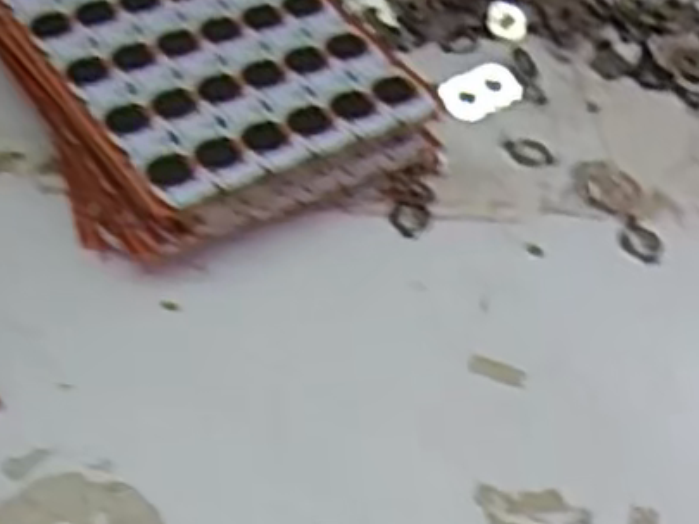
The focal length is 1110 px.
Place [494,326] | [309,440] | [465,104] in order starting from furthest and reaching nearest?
1. [465,104]
2. [494,326]
3. [309,440]

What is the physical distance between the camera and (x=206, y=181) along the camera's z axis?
1.188 ft

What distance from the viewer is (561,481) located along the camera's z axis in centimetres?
34.5

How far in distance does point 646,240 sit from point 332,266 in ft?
0.395

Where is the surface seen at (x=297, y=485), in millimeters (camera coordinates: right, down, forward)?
(-16, 69, 335)

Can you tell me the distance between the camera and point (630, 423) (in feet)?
1.194

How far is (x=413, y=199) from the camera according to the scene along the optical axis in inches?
16.84

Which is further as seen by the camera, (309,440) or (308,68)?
(308,68)

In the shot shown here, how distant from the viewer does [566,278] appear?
1.336 ft

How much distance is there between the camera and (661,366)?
0.382m

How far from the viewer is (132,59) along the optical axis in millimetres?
406

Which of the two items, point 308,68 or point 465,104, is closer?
point 308,68

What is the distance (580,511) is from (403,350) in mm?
79

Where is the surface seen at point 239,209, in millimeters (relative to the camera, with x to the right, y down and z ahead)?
(-38, -18, 380)

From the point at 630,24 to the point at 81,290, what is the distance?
0.281 meters

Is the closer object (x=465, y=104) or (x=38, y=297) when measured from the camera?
(x=38, y=297)

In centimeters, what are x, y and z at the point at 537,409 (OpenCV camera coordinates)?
(6.1, 4.9, 36.5)

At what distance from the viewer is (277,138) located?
1.247ft

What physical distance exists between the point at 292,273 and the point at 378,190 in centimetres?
5.3

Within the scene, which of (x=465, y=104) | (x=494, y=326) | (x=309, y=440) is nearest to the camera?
(x=309, y=440)

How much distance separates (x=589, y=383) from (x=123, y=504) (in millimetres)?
159

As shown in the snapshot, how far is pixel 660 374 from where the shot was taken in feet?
1.246

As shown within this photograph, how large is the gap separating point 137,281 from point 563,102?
0.202 m
